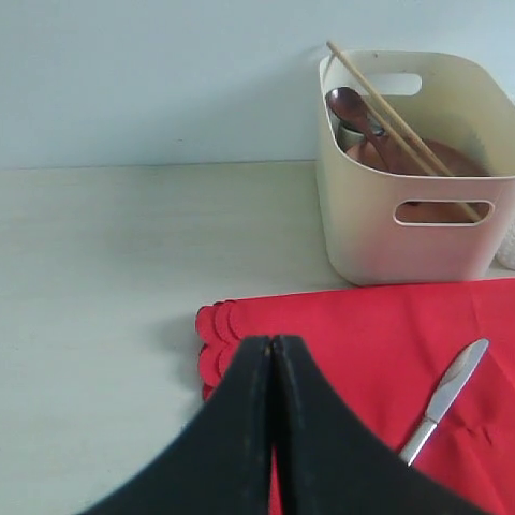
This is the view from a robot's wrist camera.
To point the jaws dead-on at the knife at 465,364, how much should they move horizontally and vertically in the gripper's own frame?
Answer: Move 16.1 centimeters right and 18.0 centimeters down.
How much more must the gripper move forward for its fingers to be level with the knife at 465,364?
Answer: It's 26.8 centimeters.
